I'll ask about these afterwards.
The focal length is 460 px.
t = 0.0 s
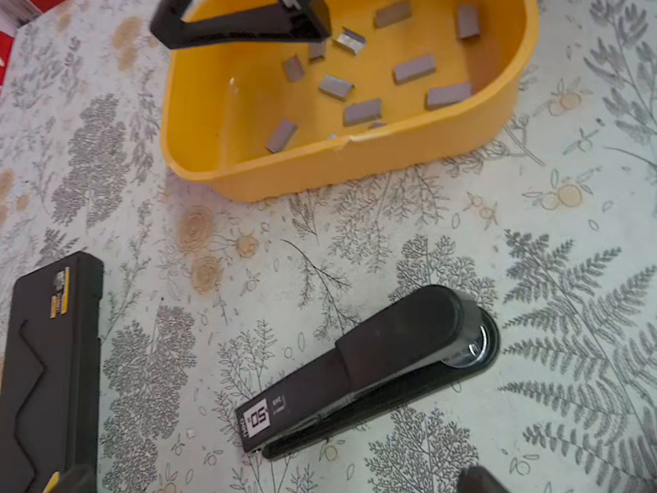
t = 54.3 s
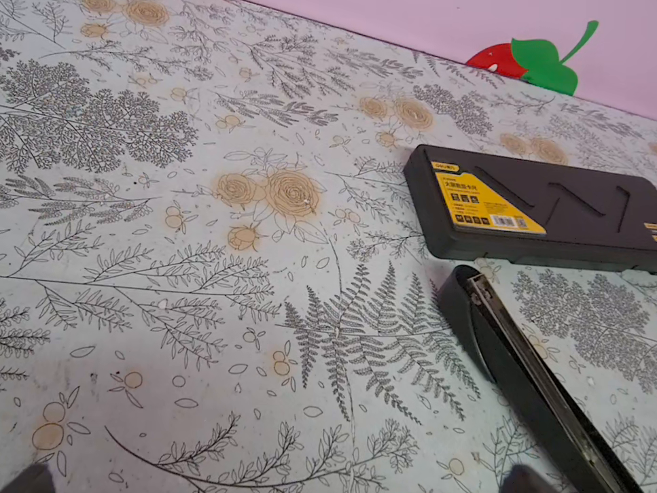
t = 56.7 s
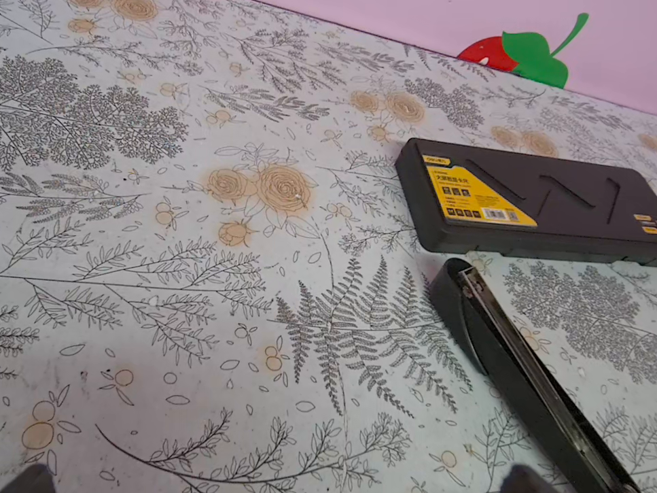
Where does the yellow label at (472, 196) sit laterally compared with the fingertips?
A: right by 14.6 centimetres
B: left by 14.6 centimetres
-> A
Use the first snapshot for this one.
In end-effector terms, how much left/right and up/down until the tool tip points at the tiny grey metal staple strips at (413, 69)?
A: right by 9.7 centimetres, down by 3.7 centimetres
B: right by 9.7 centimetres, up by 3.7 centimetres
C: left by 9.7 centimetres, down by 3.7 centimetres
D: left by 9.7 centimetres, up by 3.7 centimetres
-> B
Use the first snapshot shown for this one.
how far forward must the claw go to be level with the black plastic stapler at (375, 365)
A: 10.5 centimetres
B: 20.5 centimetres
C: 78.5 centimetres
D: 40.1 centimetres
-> A
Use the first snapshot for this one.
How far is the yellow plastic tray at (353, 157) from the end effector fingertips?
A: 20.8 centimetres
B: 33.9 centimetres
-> A
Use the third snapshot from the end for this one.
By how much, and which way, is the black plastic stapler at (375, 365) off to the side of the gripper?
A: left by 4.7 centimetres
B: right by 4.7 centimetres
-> B
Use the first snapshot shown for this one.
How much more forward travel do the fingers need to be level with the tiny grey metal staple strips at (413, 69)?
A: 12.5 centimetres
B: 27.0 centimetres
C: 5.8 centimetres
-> B
